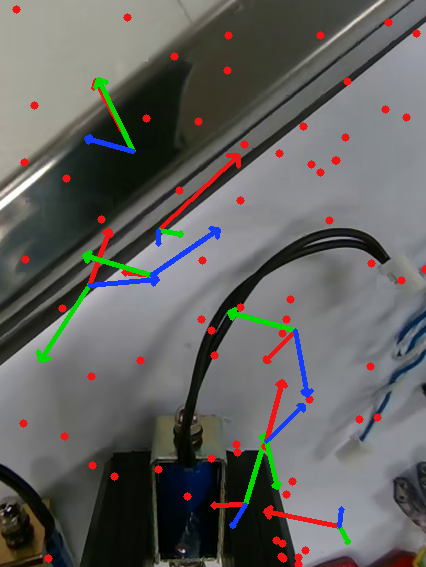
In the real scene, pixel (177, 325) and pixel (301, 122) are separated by 50 mm, point to point.
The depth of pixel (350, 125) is 89 mm.
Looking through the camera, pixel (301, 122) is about 86 mm away.
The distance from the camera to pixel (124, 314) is 92 mm.
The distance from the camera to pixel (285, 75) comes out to 53 mm.
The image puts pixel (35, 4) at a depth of 70 mm.
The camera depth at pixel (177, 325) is 96 mm.
